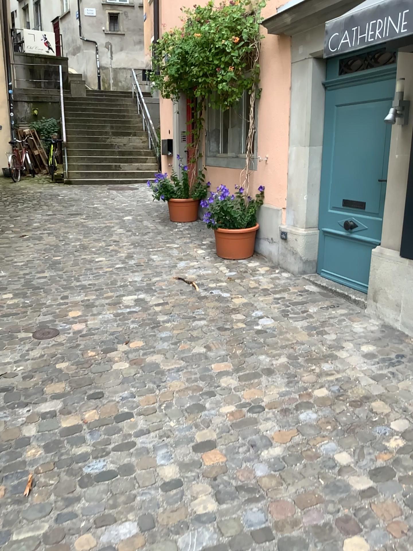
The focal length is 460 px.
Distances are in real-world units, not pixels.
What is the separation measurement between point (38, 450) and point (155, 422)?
0.59 m

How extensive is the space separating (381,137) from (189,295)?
2.08 meters

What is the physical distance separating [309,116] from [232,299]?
1902mm

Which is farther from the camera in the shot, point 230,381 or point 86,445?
point 230,381

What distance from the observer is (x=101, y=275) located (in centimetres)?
464

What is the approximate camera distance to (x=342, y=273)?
4.27 meters

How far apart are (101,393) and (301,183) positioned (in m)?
2.92

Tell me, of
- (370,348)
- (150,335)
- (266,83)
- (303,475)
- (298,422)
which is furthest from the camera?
(266,83)

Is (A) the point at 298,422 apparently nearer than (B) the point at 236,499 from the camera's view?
No

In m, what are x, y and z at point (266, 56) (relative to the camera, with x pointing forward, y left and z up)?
(4.90, -0.65, 2.28)

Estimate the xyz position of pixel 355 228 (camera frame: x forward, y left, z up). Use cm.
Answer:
(408, -133, 37)

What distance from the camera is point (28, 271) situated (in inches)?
186

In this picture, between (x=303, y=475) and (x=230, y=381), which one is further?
(x=230, y=381)

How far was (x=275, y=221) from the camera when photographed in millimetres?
4938

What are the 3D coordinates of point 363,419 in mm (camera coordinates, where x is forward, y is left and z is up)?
(2439, -839, -798)

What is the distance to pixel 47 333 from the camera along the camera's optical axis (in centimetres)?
342

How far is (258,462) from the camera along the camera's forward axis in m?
2.15

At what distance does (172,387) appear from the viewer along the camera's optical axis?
2770mm

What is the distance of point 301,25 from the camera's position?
419cm

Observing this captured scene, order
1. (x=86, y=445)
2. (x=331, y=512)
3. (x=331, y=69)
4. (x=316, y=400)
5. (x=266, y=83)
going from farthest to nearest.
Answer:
(x=266, y=83) → (x=331, y=69) → (x=316, y=400) → (x=86, y=445) → (x=331, y=512)

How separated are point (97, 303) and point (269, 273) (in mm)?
1775

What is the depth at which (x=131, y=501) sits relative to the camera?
1949mm

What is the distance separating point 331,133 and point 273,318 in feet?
6.10
